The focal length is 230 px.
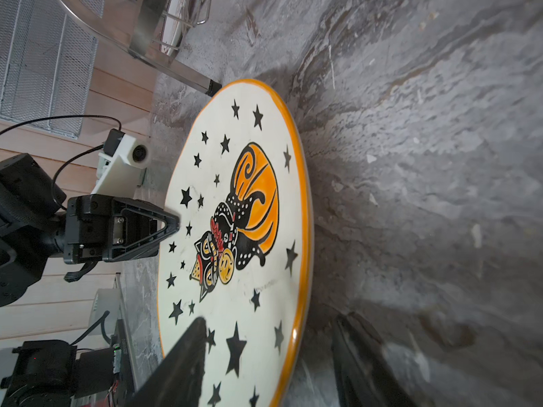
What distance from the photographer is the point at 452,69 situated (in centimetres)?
8.1

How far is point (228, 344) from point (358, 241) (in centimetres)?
10.1

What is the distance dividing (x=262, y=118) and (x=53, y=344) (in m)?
0.488

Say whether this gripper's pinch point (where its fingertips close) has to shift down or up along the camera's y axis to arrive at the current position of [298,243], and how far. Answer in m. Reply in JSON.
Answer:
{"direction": "up", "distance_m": 0.033}

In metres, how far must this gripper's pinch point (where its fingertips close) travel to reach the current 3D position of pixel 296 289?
0.020

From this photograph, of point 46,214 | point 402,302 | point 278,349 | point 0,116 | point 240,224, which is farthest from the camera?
point 0,116

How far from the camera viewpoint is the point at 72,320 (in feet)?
2.050

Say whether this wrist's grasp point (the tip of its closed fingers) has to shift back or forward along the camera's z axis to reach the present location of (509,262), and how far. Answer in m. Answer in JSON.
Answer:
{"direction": "back", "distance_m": 0.030}

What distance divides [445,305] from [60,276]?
823 millimetres

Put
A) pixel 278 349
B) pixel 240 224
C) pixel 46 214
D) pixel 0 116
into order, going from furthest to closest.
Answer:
pixel 0 116
pixel 46 214
pixel 240 224
pixel 278 349

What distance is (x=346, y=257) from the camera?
0.104 m

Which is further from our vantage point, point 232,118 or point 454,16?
point 232,118

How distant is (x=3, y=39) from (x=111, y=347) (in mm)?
571

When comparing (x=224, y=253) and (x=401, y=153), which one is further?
(x=224, y=253)

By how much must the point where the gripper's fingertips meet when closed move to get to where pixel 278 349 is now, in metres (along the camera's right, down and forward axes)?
(0.006, 0.015, 0.012)

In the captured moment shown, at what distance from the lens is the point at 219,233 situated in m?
0.180

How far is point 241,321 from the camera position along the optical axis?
13.8 cm

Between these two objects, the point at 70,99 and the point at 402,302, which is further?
the point at 70,99

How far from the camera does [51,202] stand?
0.260 metres

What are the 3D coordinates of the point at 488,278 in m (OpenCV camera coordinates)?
(0.063, 0.020, 0.068)

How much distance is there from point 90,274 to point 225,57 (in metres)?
0.693

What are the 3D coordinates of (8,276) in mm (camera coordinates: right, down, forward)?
(-292, 76, 248)

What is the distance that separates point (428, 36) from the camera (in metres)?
0.089

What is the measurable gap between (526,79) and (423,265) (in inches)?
2.35

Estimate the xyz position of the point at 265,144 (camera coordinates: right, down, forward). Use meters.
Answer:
(-0.004, -0.032, 0.133)

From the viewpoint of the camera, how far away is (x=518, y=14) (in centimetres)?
7.0

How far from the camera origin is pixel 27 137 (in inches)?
20.63
